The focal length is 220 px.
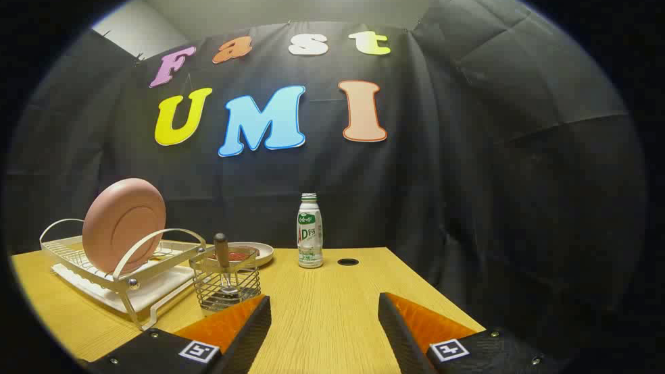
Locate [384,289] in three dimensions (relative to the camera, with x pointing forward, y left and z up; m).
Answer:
(0.341, -0.092, -0.203)

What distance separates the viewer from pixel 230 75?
2.679ft

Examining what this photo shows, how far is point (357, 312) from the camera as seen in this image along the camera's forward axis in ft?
0.849

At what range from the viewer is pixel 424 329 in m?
0.082

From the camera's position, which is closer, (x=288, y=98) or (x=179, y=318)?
(x=179, y=318)

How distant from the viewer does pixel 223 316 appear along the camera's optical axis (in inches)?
3.72

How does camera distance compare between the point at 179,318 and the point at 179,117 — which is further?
the point at 179,117

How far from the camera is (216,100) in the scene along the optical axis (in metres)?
0.797

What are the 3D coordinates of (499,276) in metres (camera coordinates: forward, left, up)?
(0.455, -0.489, -0.277)

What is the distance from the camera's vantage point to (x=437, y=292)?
30.4cm

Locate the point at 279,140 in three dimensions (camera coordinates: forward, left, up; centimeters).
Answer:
(76.6, 18.8, 19.4)

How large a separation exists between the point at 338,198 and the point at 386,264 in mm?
325

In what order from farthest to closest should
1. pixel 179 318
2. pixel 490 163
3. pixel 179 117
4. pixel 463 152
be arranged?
pixel 179 117 → pixel 463 152 → pixel 490 163 → pixel 179 318

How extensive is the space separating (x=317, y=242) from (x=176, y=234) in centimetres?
62.9

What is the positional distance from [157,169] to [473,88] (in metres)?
1.298

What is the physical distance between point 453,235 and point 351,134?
56.9 centimetres

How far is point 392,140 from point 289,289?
2.206ft

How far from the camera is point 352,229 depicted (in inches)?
29.34

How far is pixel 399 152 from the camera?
79.0 centimetres

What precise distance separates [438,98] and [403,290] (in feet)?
2.882

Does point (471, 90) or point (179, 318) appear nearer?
point (179, 318)

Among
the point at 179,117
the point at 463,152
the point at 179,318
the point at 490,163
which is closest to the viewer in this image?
the point at 179,318

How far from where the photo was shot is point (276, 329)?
0.210m
